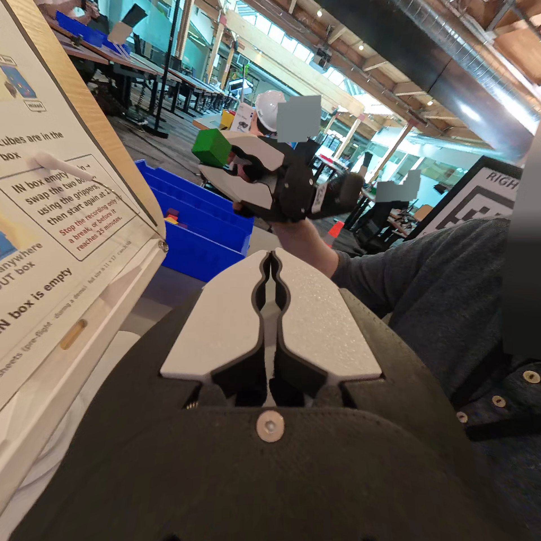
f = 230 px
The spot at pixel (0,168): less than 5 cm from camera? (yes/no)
no
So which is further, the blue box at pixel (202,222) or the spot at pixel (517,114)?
spot at pixel (517,114)
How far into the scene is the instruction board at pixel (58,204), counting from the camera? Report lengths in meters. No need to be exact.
0.14
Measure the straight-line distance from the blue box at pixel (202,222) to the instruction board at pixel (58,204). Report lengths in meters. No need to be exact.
0.45
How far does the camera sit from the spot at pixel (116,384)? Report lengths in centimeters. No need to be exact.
6
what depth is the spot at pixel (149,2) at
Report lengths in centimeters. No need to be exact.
482
